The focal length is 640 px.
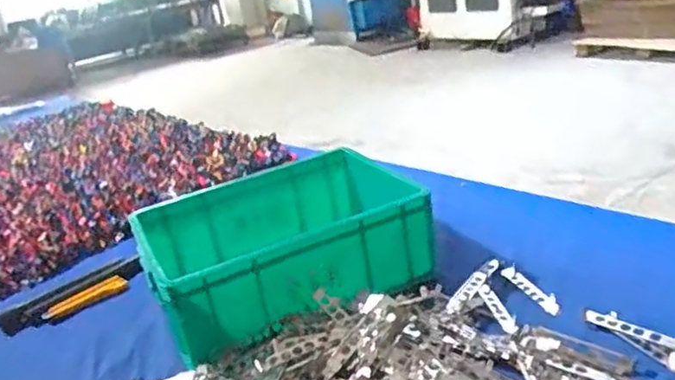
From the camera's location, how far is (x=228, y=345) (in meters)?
0.86

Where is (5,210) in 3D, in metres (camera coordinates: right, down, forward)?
(-0.791, 0.050, 1.514)

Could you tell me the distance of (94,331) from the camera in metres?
1.01

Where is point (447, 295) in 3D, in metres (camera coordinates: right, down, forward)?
(0.161, 0.154, 0.930)

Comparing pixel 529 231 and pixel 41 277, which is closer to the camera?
pixel 529 231

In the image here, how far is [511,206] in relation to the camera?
1.25 meters

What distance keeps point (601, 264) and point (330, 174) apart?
50.0 cm

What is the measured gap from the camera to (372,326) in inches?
31.48

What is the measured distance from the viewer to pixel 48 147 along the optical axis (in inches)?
88.03

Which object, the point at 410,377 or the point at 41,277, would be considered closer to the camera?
the point at 410,377

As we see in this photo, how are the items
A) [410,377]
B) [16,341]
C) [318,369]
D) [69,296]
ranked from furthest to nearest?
[69,296], [16,341], [318,369], [410,377]

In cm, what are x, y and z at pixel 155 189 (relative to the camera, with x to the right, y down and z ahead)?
(-44.4, -0.2, 155.1)

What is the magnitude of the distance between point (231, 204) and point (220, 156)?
2.276ft

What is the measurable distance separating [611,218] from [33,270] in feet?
3.64

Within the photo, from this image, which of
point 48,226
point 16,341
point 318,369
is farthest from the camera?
point 48,226

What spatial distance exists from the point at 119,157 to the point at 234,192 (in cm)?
99.4

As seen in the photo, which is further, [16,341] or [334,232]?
[16,341]

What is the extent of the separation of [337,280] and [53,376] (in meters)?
0.42

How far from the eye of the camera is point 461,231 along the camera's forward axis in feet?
3.57

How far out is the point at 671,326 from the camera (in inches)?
31.34

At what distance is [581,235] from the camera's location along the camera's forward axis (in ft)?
3.65

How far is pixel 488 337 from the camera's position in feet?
2.68

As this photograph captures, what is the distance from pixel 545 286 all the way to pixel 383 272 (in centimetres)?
23.6
